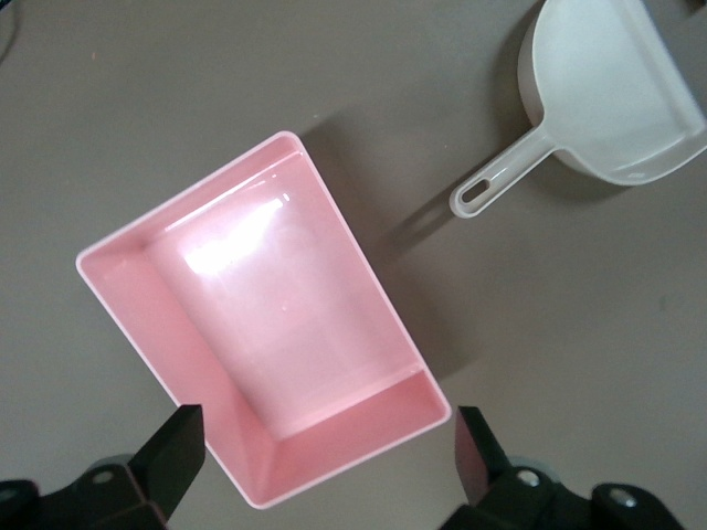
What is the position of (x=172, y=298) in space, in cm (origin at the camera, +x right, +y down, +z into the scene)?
(-21.6, 3.4, 50.1)

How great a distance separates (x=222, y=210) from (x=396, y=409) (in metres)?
0.30

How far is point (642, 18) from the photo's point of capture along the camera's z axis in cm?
44.1

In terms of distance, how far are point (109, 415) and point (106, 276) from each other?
8.82 inches

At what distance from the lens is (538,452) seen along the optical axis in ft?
1.83

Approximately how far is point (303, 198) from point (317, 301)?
122mm

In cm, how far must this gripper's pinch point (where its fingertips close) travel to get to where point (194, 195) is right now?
31.5

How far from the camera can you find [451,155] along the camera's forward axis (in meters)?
0.47

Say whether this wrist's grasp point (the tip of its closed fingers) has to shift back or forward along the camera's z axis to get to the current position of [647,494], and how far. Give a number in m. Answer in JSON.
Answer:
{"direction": "back", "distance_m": 0.067}

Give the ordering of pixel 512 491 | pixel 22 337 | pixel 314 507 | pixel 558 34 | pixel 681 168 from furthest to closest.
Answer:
pixel 314 507 → pixel 22 337 → pixel 681 168 → pixel 558 34 → pixel 512 491

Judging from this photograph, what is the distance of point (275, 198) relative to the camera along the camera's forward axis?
18.86 inches

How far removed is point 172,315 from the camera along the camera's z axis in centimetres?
48.8

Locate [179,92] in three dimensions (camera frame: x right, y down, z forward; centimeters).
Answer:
(-18.9, -19.0, 45.3)

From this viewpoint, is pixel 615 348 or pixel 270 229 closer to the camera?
pixel 270 229

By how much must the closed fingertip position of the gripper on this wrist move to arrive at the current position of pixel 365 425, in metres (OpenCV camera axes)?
(0.020, 0.117, 0.326)

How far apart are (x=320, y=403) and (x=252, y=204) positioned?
25.8 cm

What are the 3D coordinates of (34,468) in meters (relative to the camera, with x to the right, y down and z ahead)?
(-0.420, 0.260, 0.555)

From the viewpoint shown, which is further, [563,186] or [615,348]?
[615,348]

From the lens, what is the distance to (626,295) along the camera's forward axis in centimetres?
51.2

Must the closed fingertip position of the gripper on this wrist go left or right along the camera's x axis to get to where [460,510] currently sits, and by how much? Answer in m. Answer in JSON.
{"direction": "right", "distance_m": 0.031}

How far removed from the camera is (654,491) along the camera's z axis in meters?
0.57

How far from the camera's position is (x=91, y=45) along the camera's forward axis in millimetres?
442

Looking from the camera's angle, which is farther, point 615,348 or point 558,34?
point 615,348

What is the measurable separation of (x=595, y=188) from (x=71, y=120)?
1.921ft

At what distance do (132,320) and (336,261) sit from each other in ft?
0.73

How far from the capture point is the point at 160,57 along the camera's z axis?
0.45 m

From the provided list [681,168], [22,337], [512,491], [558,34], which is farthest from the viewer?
[22,337]
